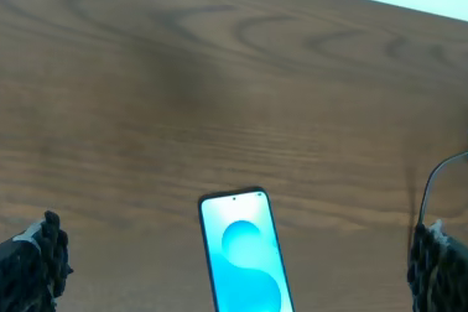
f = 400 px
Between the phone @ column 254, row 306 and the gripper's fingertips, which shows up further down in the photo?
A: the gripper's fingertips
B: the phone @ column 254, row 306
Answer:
B
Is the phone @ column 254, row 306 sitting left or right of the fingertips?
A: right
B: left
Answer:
A
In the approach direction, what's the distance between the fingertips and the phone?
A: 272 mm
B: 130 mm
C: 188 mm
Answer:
C
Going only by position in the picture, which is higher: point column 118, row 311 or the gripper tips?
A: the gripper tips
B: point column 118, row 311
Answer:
A
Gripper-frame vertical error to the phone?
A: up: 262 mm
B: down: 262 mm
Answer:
B
